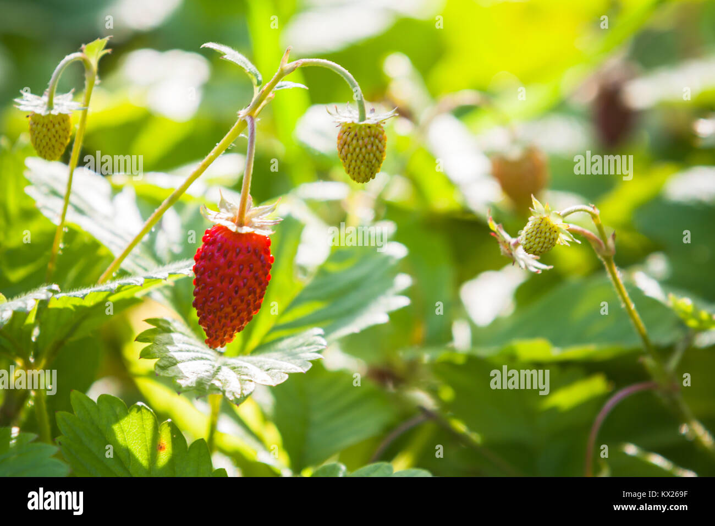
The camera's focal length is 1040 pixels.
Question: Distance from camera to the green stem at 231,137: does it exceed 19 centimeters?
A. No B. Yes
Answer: A. No

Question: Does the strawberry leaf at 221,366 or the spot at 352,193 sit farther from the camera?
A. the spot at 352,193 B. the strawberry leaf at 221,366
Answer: A. the spot at 352,193

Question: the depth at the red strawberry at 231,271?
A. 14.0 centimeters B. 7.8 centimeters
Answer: A. 14.0 centimeters

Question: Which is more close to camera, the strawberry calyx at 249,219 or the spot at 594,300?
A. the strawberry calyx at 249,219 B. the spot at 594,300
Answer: A. the strawberry calyx at 249,219

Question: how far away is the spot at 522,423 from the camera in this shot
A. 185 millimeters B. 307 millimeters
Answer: A. 185 millimeters

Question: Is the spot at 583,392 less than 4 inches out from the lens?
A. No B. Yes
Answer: A. No

